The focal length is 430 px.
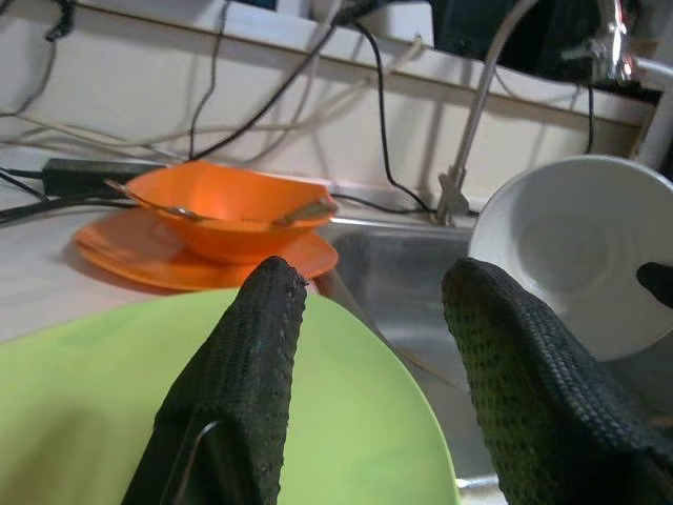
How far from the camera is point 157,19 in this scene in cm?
48.3

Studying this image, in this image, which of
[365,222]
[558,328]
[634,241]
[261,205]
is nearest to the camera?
[558,328]

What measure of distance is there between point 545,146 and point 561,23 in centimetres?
19.1

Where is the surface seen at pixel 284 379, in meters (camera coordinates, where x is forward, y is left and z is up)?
(0.074, 0.010, -0.022)

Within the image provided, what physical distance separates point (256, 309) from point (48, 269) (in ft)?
1.095

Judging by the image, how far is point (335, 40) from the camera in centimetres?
53.9

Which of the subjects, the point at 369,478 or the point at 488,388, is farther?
the point at 369,478

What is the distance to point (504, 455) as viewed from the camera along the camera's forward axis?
70 millimetres

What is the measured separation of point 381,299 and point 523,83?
0.390 metres

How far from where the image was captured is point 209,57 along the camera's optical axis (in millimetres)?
526

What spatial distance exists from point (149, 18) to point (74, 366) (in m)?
0.425

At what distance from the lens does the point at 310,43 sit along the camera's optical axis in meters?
0.527

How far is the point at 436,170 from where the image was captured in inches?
27.30

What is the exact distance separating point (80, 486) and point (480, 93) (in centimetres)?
60.9

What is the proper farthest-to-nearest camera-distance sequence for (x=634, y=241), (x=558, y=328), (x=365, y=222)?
1. (x=365, y=222)
2. (x=634, y=241)
3. (x=558, y=328)

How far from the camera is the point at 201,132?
53.6 cm

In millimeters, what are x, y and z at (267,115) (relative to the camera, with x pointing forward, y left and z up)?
(571, 98, 191)

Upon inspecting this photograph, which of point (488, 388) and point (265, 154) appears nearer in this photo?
point (488, 388)

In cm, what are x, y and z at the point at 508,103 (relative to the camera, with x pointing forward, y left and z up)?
(66.9, -26.8, 24.4)

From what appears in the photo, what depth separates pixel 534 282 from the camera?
31.0 centimetres

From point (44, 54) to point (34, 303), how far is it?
34.7 centimetres

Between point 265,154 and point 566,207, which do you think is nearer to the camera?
point 566,207

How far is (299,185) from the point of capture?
476mm
